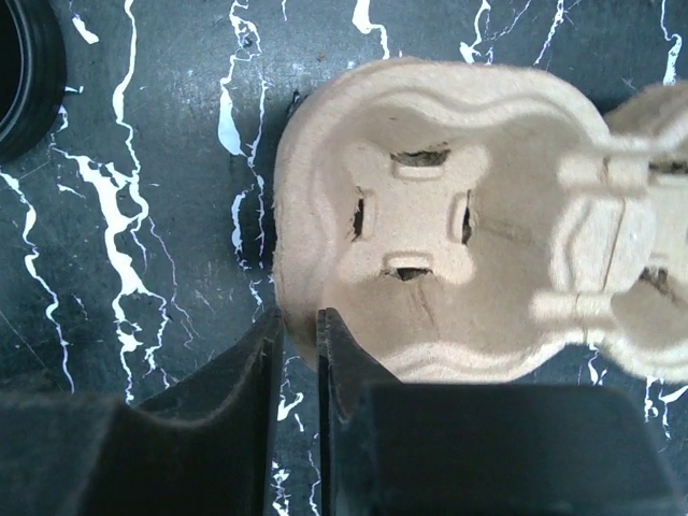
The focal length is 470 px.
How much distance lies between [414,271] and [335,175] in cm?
5.9

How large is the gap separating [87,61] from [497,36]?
16.8 cm

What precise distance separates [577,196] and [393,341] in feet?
0.24

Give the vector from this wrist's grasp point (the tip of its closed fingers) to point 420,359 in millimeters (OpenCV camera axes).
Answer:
(40, 14, 3)

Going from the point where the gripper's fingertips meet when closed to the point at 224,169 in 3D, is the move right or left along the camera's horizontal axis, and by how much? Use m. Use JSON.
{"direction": "left", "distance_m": 0.037}

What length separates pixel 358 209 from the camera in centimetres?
17.4

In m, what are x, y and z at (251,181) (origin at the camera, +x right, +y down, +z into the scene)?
(-0.041, -0.033, 0.201)

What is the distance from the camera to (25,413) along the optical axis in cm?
3.1

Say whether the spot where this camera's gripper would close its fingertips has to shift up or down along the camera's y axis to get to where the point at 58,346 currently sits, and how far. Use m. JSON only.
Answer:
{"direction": "down", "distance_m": 0.022}

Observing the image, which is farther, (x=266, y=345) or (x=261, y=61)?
(x=261, y=61)

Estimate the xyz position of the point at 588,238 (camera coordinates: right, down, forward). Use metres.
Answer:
(0.075, -0.006, 0.147)

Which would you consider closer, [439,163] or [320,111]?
[320,111]

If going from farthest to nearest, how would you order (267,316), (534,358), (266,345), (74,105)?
(74,105) → (534,358) → (267,316) → (266,345)

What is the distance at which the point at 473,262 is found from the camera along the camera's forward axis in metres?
0.18

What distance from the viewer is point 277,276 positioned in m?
0.14

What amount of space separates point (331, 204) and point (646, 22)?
17.6 cm

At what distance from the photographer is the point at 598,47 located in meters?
0.21

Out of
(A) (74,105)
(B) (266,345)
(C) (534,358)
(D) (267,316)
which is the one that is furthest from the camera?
(A) (74,105)

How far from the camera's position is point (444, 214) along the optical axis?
0.594 ft

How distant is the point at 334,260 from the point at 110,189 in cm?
11.3

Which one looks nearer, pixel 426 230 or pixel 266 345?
pixel 266 345

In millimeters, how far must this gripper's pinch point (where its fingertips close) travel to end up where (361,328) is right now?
24

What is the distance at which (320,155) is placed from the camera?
0.13 meters

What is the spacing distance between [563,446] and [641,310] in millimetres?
170

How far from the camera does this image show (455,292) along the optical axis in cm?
17.9

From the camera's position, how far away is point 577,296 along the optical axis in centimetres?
15.4

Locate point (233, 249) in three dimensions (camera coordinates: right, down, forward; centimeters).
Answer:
(-5.0, -0.4, 20.8)
